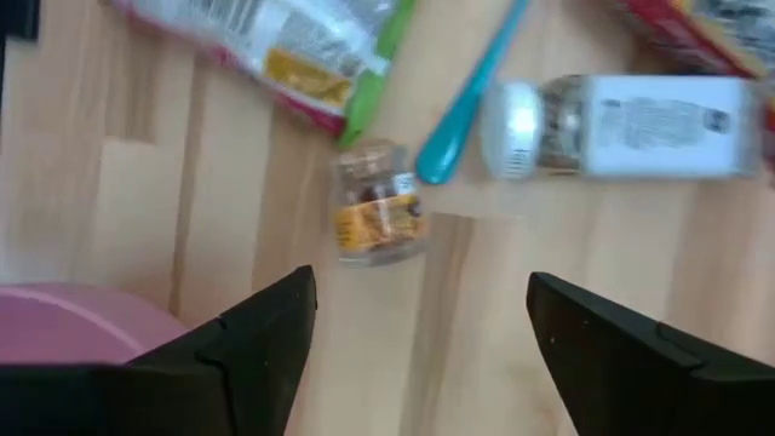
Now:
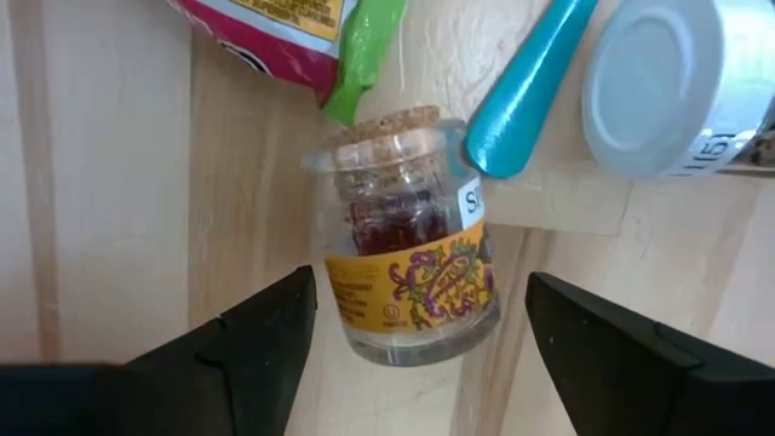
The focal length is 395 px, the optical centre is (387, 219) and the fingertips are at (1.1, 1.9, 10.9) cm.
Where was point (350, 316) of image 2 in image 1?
[343, 242]
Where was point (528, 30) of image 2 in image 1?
[455, 103]
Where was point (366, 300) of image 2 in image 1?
[350, 230]
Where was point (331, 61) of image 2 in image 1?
[341, 118]
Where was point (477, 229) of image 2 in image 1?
[407, 196]
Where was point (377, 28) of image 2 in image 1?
[364, 101]
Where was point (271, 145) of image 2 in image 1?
[309, 168]
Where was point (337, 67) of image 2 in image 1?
[344, 121]
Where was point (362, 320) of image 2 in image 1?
[348, 242]
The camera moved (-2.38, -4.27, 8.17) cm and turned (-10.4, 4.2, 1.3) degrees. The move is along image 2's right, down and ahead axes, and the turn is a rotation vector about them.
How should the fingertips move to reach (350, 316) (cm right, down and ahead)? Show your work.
In image 1: (343, 242)
Lens distortion: small
Without the rotation = (343, 242) rotated by (10.4, -4.2, -1.3) degrees = (313, 171)
Shift in y = 171 - 316 = -145 px
Pixels from centre = 171 - 219 = -48 px
Depth = (focal length * move down - pixels from centre * move ahead) / shift = (395 * (-4.27) - (-48) * 8.17) / (-145) = (-1686.65 - (-392.16)) / (-145) = -1294.49 / (-145) = 8.9 cm
Right of the camera = (x - centre x) * depth / focal length = (350 - 387) * 8.9 / 395 = -0.8 cm
Down from the camera = (y - centre y) * depth / focal length = (316 - 219) * 8.9 / 395 = 2.2 cm
From the fingertips = (right, down, depth) - fingertips = (-0.8, 2.2, 8.9) - (1.1, 1.9, 10.9) = (-1.9, 0.3, -2.0) cm
If I closed now, would that point be between the fingertips? yes
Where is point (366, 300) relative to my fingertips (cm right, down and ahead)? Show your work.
In image 1: (350, 230)
Lens distortion: small
Without the rotation = (350, 230) rotated by (10.4, -4.2, -1.3) degrees = (319, 159)
Shift in y = 159 - 300 = -141 px
Pixels from centre = 159 - 219 = -60 px
Depth = (focal length * move down - pixels from centre * move ahead) / shift = (395 * (-4.27) - (-60) * 8.17) / (-141) = (-1686.65 - (-490.2)) / (-141) = -1196.45 / (-141) = 8.5 cm
Right of the camera = (x - centre x) * depth / focal length = (366 - 387) * 8.5 / 395 = -0.5 cm
Down from the camera = (y - centre y) * depth / focal length = (300 - 219) * 8.5 / 395 = 1.7 cm
From the fingertips = (right, down, depth) - fingertips = (-0.5, 1.7, 8.5) - (1.1, 1.9, 10.9) = (-1.6, -0.2, -2.4) cm
If I closed now, would that point be between the fingertips? yes
